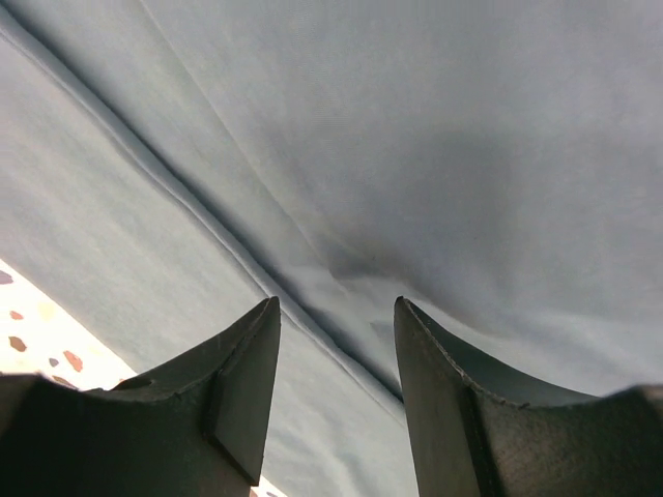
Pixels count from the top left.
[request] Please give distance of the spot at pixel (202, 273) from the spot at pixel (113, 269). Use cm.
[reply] 4.9
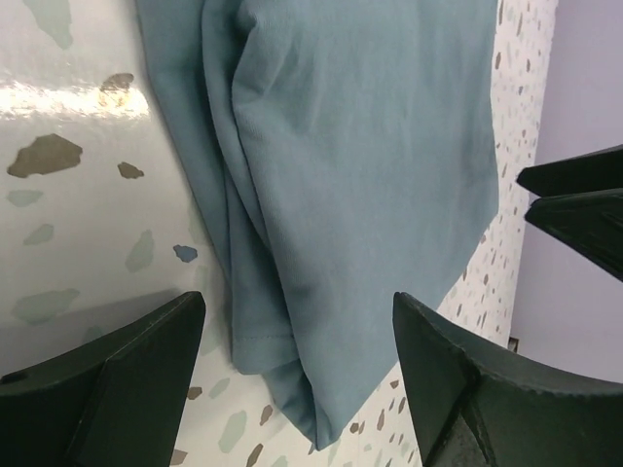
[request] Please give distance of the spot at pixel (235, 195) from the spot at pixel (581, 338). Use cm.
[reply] 76.7
